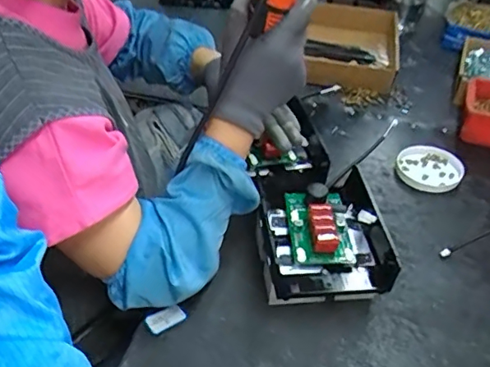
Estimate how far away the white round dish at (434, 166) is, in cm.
84.1
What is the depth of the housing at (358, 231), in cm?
67.3
